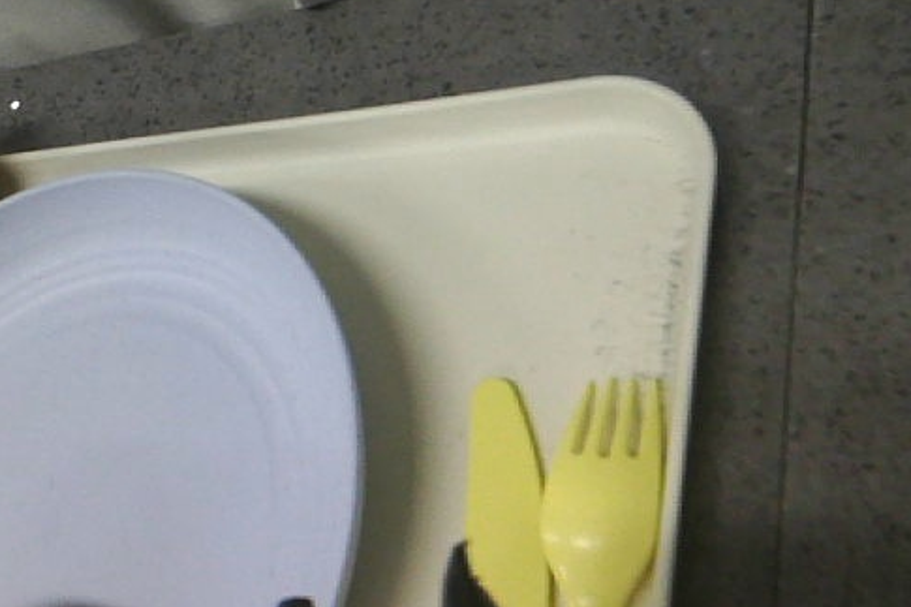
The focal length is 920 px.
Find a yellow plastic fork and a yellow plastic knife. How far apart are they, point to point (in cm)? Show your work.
Yellow plastic fork: at (600, 515), depth ≈ 20.4 cm
Yellow plastic knife: at (508, 560), depth ≈ 21.4 cm
Difference in the image plane ≈ 2.2 cm
Depth difference = 21.4 − 20.4 = 1.0 cm
Straight-line distance = √(difference in the image plane² + depth difference²) = √(2.2² + 1.0²) = 2.4 cm
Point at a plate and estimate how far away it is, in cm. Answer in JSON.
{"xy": [77, 435], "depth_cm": 29.1}
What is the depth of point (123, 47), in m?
0.361
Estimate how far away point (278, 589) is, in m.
0.241
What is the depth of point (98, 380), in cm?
29.7
